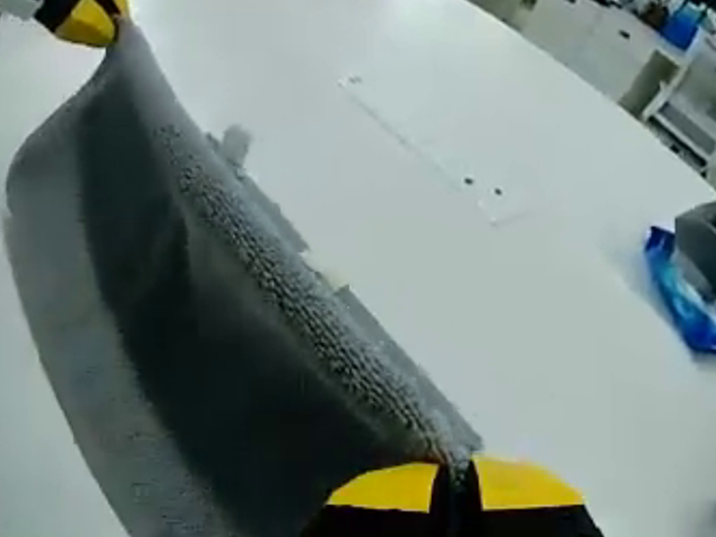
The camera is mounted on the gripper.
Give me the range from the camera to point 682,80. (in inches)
73 in
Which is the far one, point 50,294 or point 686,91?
point 686,91
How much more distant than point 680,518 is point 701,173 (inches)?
65 in
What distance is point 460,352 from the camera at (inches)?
12 in
